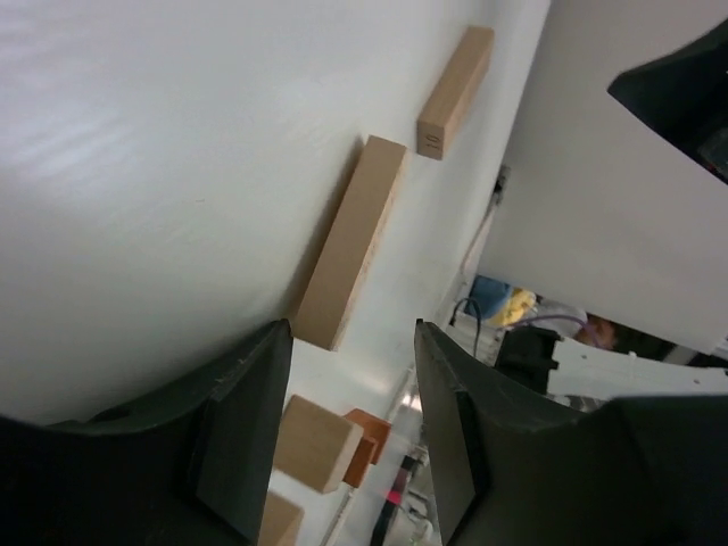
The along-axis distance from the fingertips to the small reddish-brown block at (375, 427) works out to 4 centimetres.
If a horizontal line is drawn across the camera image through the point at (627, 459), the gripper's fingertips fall above it.
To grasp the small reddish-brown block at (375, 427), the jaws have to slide right.
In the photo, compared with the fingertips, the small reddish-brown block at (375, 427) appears lower.
